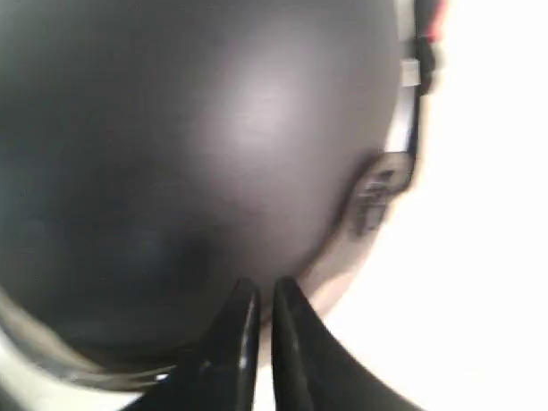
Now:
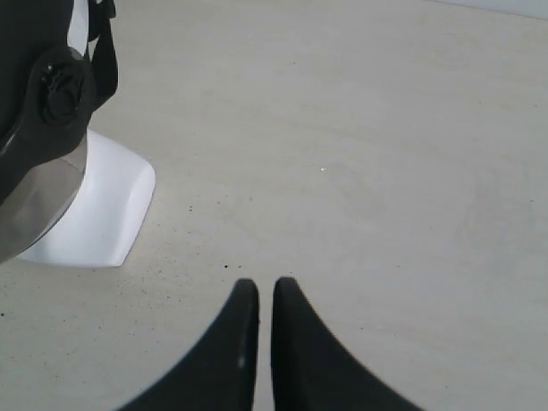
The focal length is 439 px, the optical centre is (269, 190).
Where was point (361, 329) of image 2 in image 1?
out of view
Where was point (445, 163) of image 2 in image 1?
out of view
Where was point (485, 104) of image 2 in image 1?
out of view
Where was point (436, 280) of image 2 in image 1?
out of view
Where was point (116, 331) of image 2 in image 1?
hidden
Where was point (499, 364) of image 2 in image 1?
out of view
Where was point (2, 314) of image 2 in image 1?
hidden
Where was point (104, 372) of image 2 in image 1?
out of view
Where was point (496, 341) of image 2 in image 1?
out of view
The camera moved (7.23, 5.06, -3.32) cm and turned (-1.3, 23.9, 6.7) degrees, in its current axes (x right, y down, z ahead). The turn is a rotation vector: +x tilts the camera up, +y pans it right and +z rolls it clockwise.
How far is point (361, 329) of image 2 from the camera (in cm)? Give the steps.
Match in image 1: out of view, so can't triangulate
Estimated depth ≈ 45.2 cm
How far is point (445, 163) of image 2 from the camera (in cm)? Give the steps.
Match in image 1: out of view, so can't triangulate
Estimated depth ≈ 53.1 cm
